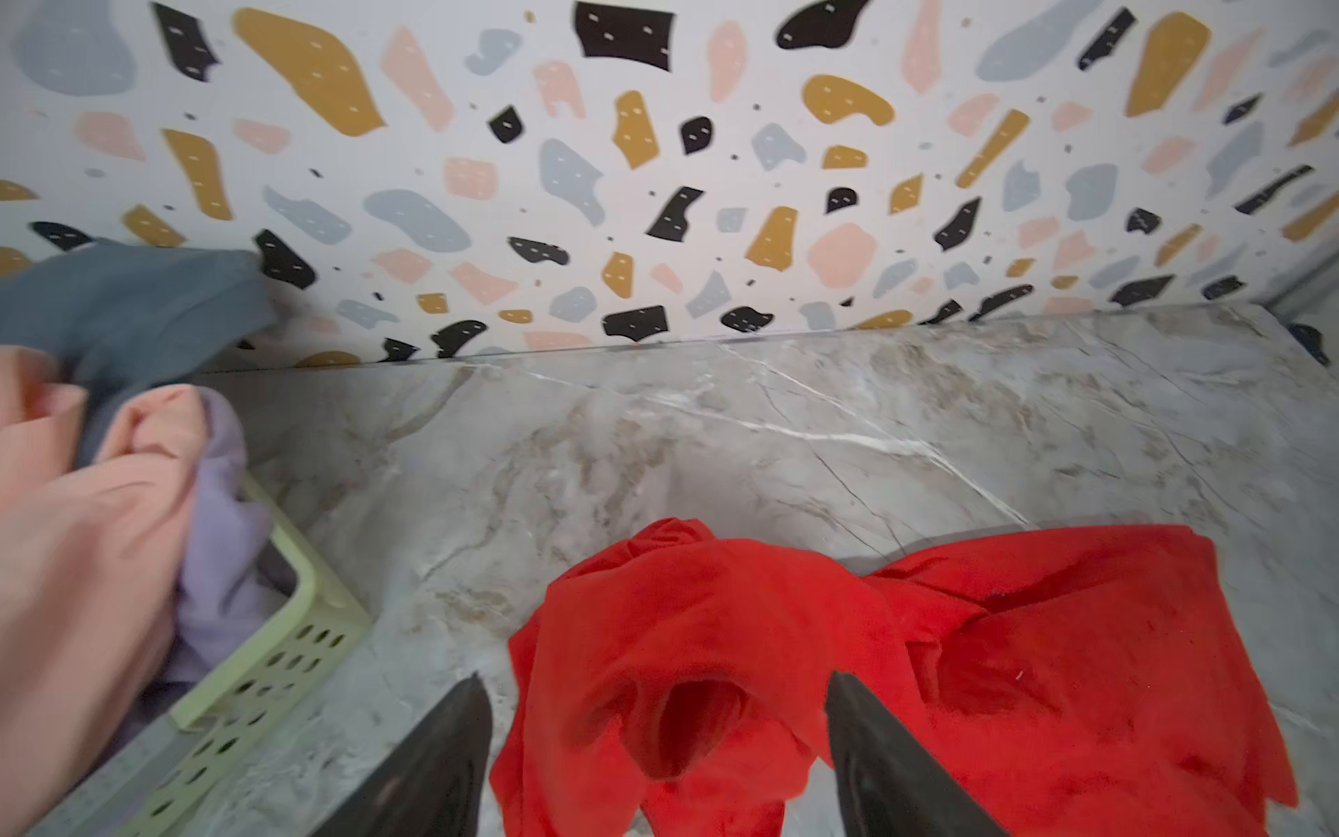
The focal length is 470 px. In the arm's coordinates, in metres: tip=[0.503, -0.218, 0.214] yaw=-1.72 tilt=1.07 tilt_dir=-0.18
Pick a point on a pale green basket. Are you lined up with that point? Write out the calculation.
Pale green basket: pixel (220, 719)
Spot straight below the gripper: (639, 752)
Gap right in the picture ≈ -0.185 m
Gap up in the picture ≈ 0.011 m
Picture right, in the arm's axes = (cos(yaw), sin(yaw)) = (cos(-1.72), sin(-1.72)) = (-0.149, -0.989)
Picture up, in the arm's axes = (-sin(yaw), cos(yaw)) = (0.989, -0.149)
Move = gap right × picture right + gap up × picture up = -0.185 × (-0.149, -0.989) + 0.011 × (0.989, -0.149) = (0.038, 0.181) m
New position = tip + move = (0.503, -0.218) + (0.038, 0.181) = (0.541, -0.037) m
Distance to move = √(0.038² + 0.181²) = 0.185 m
Lined up (within 0.02 m)? 0.185 ≥ 0.02, so no
